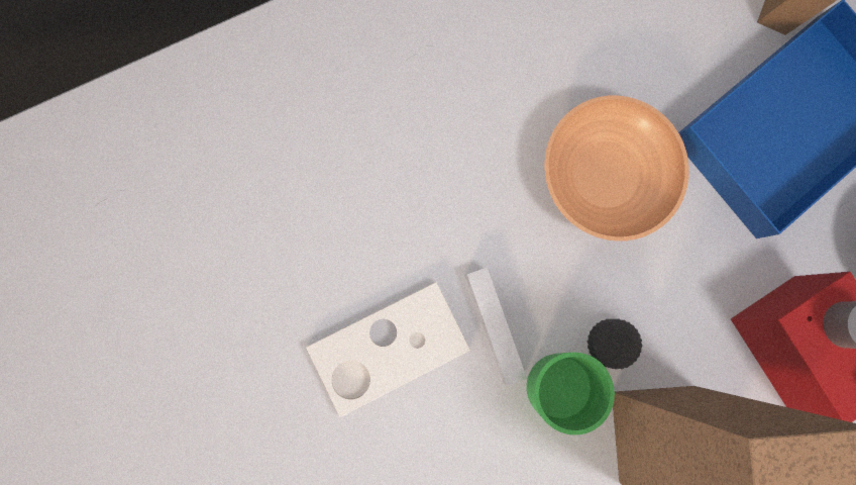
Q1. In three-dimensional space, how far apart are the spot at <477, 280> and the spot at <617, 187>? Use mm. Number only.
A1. 154

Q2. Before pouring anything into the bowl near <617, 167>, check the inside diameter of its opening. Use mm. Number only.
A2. 119

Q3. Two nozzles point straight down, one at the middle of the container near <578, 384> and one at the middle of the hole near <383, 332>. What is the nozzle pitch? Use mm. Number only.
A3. 161

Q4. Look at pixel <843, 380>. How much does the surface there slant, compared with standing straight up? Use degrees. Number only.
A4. 90

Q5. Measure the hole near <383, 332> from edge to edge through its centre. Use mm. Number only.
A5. 23

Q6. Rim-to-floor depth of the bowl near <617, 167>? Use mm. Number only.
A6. 29

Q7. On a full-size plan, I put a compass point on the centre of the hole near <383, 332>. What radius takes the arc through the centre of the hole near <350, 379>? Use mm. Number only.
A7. 47

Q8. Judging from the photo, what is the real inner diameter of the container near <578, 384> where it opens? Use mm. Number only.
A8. 58

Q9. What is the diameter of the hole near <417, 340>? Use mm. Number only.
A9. 14

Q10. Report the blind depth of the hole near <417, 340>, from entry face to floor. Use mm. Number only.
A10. 5

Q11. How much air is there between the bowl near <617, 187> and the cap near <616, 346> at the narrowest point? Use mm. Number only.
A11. 67

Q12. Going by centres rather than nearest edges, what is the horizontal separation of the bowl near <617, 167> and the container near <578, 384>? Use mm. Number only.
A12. 193

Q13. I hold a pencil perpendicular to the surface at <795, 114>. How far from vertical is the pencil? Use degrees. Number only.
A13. 0

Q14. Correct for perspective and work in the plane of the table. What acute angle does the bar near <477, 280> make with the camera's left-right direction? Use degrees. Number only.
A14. 70

